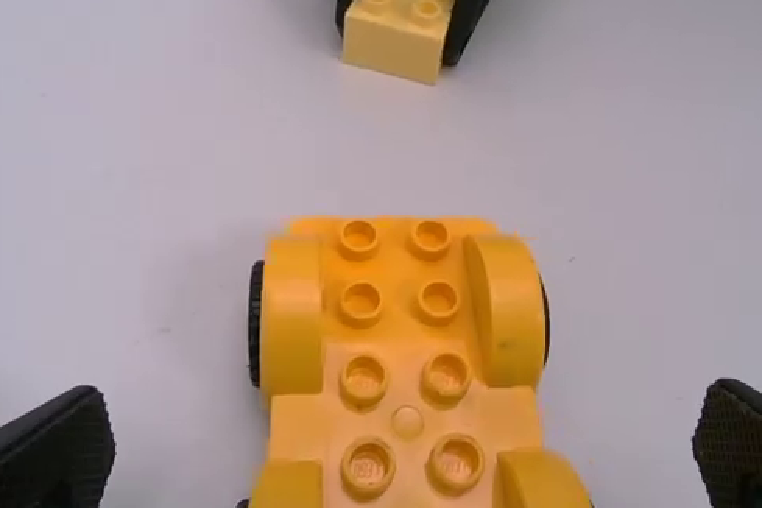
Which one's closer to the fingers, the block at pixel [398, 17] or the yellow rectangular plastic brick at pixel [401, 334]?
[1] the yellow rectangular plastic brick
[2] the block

1

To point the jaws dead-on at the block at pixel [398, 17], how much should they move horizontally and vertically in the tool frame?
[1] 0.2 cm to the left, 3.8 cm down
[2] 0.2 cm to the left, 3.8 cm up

2

